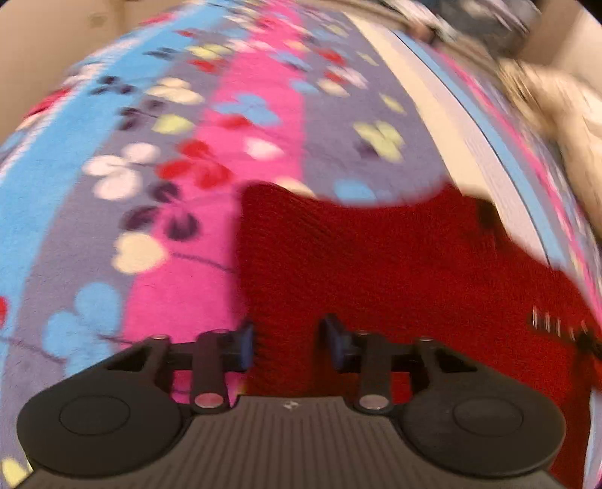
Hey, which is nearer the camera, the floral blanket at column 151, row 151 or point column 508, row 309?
point column 508, row 309
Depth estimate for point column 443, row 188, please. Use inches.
9.5 in
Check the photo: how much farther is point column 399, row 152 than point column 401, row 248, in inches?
4.6 in
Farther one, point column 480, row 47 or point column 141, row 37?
point column 480, row 47
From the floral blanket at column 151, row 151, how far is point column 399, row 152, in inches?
11.0 in
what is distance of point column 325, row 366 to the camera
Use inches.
5.7 in
